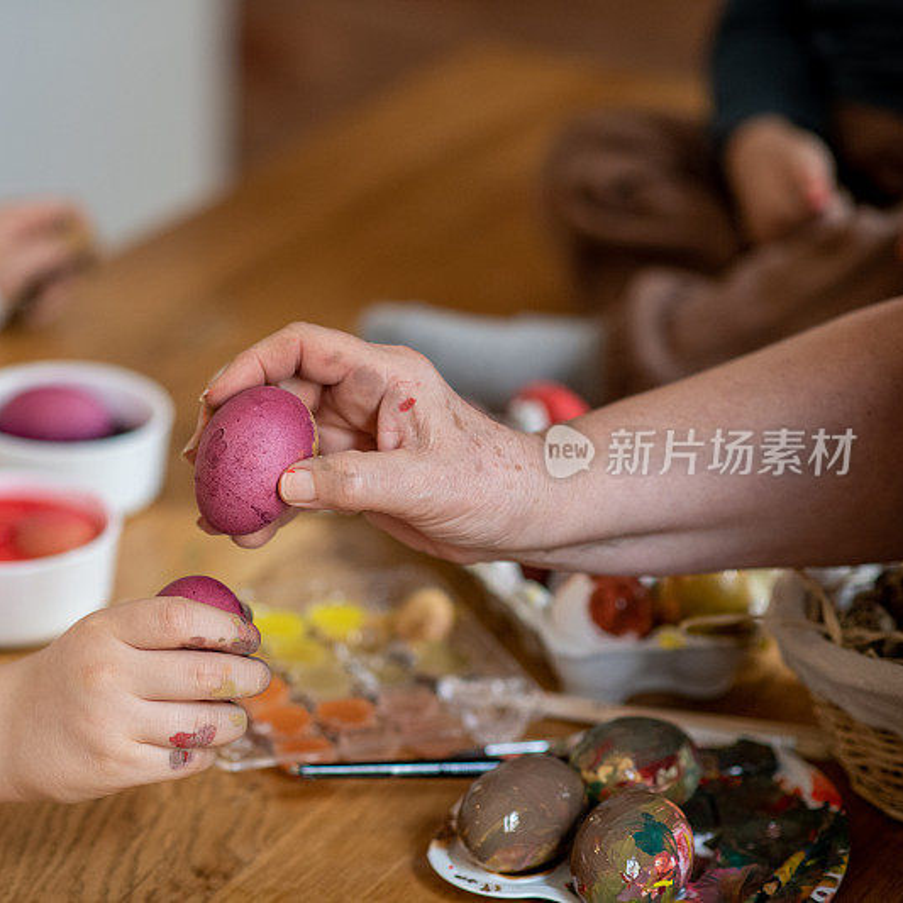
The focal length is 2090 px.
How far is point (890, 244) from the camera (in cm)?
111.1
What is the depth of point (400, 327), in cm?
122.2
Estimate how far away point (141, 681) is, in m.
0.773
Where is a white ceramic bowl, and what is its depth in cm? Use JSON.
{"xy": [2, 581], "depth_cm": 92.0}
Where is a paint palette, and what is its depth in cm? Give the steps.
Pixel: (732, 836)
Opposite edges: (437, 873), (844, 819)
Span in the image = sqrt((844 - 437)**2 + (873 - 819)**2) = 411 px
True span ~ 16.2 cm
Depth = focal length * true span / span in the image = 2090 * 16.2 / 411 = 82.4 cm
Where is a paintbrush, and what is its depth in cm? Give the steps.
Pixel: (439, 764)
Opposite edges: (290, 771), (568, 747)
Span in the image = sqrt((568 - 290)**2 + (771 - 747)**2) = 279 px
True span ~ 11.6 cm
Depth = focal length * true span / span in the image = 2090 * 11.6 / 279 = 86.9 cm
